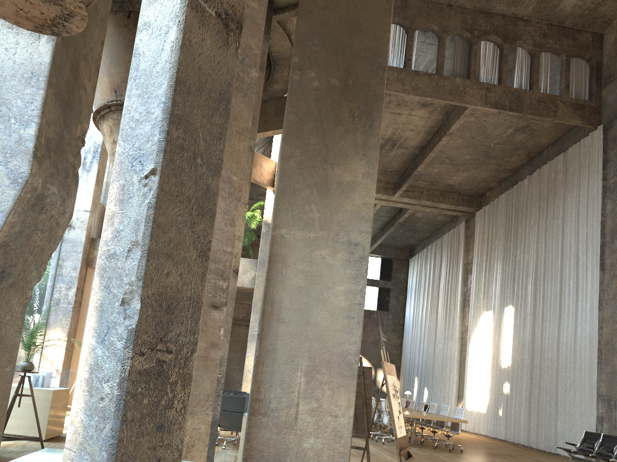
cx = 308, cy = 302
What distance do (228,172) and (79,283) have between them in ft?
27.8

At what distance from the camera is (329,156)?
5865 millimetres

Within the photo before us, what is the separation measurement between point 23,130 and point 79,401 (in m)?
4.38

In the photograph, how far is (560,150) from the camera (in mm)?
16011

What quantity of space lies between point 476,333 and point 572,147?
7.43m

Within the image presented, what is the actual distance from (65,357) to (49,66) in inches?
311

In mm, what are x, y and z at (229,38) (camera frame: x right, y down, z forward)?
(-332, -1119, 2239)

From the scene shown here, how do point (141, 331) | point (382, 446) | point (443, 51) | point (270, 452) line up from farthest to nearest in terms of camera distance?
1. point (443, 51)
2. point (382, 446)
3. point (270, 452)
4. point (141, 331)

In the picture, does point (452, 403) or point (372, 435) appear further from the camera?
point (452, 403)

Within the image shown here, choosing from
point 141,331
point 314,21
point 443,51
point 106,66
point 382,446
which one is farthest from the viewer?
point 443,51

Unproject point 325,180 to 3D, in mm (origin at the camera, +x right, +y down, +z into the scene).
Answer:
(182, -1347, 5820)

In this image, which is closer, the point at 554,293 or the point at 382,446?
the point at 382,446

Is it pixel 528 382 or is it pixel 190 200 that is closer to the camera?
pixel 190 200

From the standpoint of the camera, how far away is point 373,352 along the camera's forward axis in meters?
29.7

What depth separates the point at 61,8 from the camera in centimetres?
377

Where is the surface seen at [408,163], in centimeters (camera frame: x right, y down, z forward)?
(362, -501, 1910)

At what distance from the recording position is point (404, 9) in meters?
13.9

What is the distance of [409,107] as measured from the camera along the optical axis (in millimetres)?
15310

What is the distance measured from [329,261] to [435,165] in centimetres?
1469

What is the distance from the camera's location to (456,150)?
17.7 m

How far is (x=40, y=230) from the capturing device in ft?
19.4

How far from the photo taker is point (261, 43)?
534 centimetres

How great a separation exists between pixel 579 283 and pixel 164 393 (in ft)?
46.9
